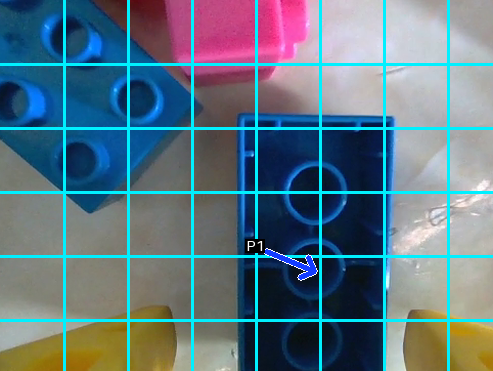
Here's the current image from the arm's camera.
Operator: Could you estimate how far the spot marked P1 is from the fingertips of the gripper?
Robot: 1.5 cm
